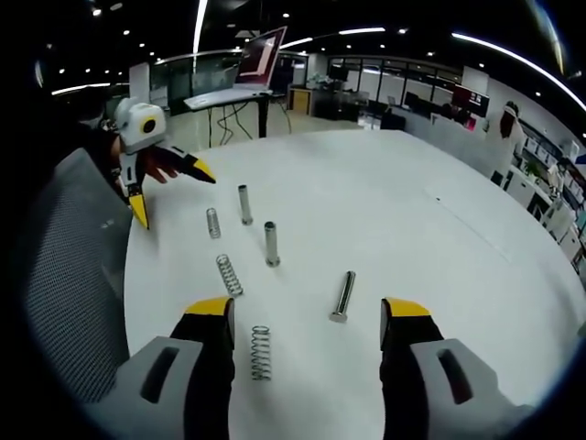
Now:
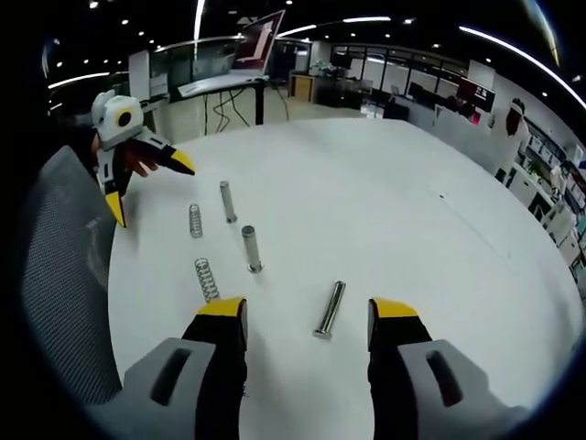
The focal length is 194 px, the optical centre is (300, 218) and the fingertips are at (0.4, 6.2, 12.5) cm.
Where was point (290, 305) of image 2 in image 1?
[306, 293]
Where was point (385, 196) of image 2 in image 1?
[387, 201]
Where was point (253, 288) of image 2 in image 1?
[272, 280]
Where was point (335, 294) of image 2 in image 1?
[347, 281]
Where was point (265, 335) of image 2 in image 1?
[284, 320]
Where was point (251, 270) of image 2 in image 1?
[269, 265]
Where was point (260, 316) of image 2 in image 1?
[278, 304]
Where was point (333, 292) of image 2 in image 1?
[345, 280]
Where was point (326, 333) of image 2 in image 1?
[342, 314]
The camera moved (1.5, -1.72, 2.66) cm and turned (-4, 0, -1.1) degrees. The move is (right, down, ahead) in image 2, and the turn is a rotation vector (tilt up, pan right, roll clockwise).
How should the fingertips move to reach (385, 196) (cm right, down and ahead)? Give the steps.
Match in image 1: (387, 201)
Lens distortion: small
Corrected for the turn = (387, 201) rotated by (4, 0, 1.1) degrees = (388, 189)
Shift in y = 189 - 196 = -7 px, too small to triangulate
Depth by eye ≈ 31.7 cm
Right of the camera ≈ 15.1 cm
Down from the camera ≈ -3.8 cm
Offset = (right, down, depth) - fingertips = (15.1, -3.8, 31.7) - (0.4, 6.2, 12.5) = (14.7, -10.0, 19.2) cm
If I closed now, would that point be between the fingertips? no
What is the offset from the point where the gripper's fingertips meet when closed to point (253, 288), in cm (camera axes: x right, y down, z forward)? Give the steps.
Match in image 1: (272, 280)
Lens distortion: too large to triangulate
Depth by eye ≈ 18.2 cm
Right of the camera ≈ -4.7 cm
Down from the camera ≈ 7.0 cm
Offset = (right, down, depth) - fingertips = (-4.7, 7.0, 18.2) - (0.4, 6.2, 12.5) = (-5.1, 0.8, 5.7) cm
If I closed now, would that point be between the fingertips? no
